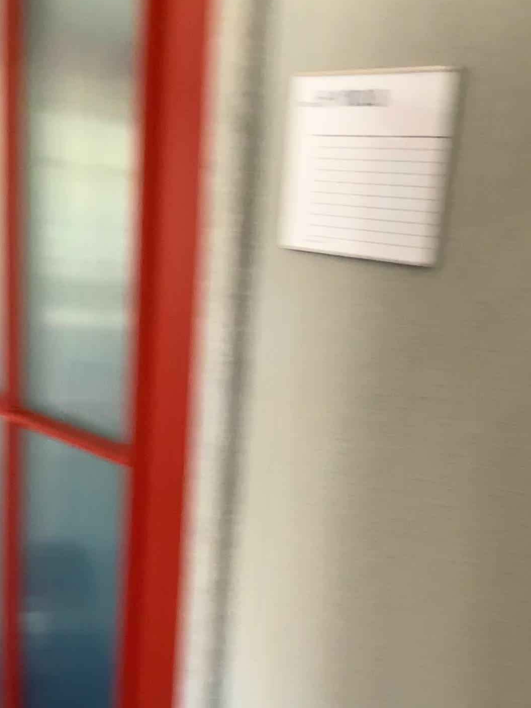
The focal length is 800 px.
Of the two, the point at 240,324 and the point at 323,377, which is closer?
the point at 323,377

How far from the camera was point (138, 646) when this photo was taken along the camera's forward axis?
1.43 meters

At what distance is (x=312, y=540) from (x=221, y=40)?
665 millimetres

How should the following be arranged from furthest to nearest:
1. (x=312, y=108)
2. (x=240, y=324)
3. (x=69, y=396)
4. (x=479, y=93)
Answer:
(x=69, y=396) → (x=240, y=324) → (x=312, y=108) → (x=479, y=93)

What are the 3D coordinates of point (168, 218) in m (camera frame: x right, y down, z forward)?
(-0.15, -0.20, 1.22)

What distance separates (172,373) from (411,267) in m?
0.48

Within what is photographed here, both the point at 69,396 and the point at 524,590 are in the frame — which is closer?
the point at 524,590

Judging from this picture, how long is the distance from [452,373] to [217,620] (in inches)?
21.1

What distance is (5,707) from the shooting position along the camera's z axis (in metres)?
1.83

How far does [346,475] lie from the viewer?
102 cm

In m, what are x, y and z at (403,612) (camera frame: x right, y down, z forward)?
(0.17, 0.32, 0.97)

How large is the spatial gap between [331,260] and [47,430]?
837 mm

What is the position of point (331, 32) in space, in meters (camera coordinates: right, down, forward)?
(0.08, -0.38, 0.96)

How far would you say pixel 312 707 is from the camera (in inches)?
43.1

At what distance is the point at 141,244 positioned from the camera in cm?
120

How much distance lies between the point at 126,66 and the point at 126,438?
127cm

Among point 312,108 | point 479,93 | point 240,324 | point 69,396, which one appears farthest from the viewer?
point 69,396

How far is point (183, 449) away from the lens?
4.18ft

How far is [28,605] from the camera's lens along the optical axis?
1739mm

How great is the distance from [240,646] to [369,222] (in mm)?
640

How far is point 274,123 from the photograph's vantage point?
1.02m

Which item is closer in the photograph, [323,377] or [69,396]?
[323,377]

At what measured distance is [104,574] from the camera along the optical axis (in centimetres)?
157
